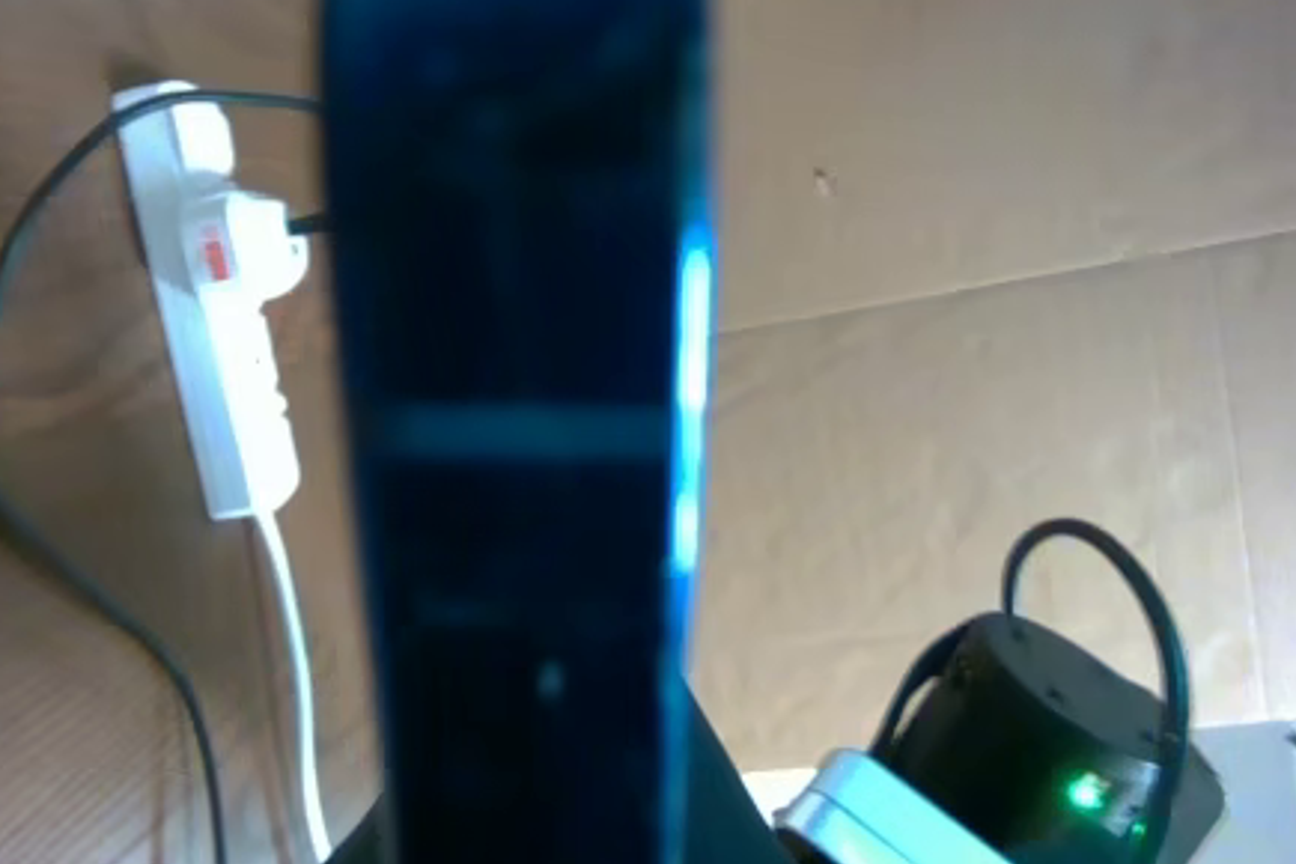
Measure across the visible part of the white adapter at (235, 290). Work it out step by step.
True span ≈ 19.4 cm
Opposite edges: (190, 105), (286, 499)
Span in pixels = √((286 - 190)² + (499 - 105)²) = 406 px
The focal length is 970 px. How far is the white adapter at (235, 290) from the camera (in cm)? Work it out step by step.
Distance = focal length × true span / span in pixels = 970 × 19.4 / 406 = 46.3 cm
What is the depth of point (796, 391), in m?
0.850
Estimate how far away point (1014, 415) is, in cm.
82.2
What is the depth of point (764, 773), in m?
0.893
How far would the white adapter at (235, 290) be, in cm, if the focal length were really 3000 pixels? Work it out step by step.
Distance = focal length × true span / span in pixels = 3000 × 19.4 / 406 = 143.3 cm
